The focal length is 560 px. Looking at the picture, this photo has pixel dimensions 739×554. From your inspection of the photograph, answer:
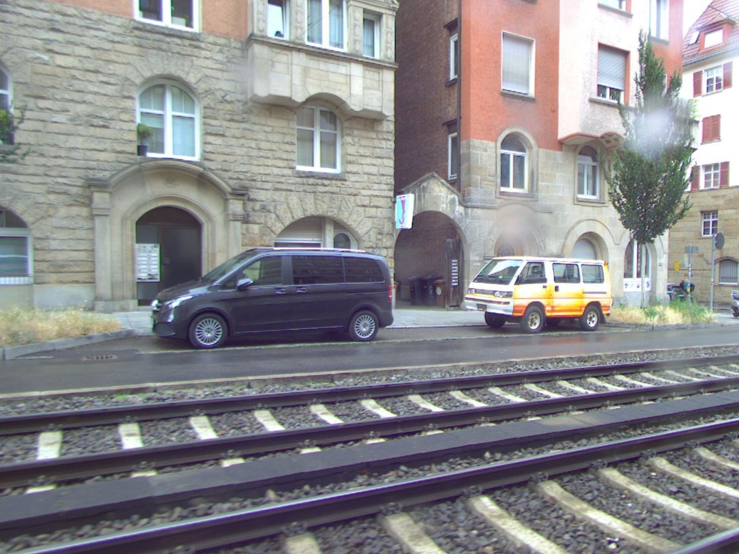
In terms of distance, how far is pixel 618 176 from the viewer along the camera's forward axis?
18.2m

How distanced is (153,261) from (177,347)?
5.45 meters

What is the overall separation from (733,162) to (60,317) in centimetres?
4069

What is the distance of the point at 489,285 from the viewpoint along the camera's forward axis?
47.0ft

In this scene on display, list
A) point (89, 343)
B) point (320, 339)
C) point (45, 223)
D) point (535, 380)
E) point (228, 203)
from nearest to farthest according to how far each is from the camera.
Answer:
point (535, 380)
point (89, 343)
point (320, 339)
point (45, 223)
point (228, 203)

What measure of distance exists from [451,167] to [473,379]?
13855 mm

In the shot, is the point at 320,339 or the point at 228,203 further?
the point at 228,203

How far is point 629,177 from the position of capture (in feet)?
56.5

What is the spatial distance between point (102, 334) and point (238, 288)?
9.04ft

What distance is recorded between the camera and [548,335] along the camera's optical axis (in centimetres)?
1438

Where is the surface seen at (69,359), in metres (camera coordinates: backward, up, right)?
(-10.69, -1.45, -5.45)

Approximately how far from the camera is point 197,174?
1503 centimetres

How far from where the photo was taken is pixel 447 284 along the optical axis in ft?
63.3

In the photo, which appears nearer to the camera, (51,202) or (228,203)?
(51,202)

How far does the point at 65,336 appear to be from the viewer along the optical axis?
34.3ft

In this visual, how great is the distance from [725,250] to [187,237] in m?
36.4

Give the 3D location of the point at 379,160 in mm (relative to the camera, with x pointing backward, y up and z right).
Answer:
(-17535, 3497, 352)

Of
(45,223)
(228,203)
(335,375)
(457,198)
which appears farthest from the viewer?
(457,198)

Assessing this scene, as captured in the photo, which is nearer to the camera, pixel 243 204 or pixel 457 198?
pixel 243 204

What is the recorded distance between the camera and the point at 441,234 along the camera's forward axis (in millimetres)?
20402

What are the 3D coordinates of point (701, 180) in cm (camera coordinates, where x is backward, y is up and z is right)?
(-3906, 673, 2406)

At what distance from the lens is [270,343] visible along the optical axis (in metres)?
11.2

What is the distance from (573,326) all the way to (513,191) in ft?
20.5
